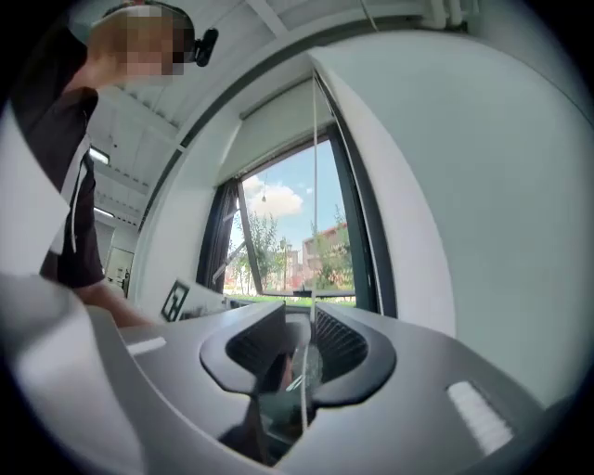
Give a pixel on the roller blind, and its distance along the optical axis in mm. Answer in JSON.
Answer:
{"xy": [278, 121], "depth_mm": 628}

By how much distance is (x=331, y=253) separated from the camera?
60.8 centimetres

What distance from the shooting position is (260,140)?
2.101 feet

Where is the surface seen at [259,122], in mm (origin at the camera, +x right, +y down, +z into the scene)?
(-273, -742, 752)

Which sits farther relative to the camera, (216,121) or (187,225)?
(216,121)

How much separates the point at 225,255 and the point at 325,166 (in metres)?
0.697

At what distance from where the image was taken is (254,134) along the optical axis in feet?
2.336

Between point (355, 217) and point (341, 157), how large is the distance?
23.1 cm

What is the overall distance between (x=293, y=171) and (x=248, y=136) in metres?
0.410

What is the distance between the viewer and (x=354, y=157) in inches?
14.25

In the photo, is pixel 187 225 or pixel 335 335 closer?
pixel 335 335

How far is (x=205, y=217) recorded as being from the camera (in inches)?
25.44

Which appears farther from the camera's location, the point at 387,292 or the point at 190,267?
the point at 190,267

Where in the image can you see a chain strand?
(315, 185)

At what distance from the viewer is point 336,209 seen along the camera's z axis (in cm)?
60.4

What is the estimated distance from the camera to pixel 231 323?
0.197 ft

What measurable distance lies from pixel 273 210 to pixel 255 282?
1.531 feet

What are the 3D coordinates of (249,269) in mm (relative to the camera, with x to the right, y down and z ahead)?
(-326, 212, 836)

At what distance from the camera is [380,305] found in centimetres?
24.6
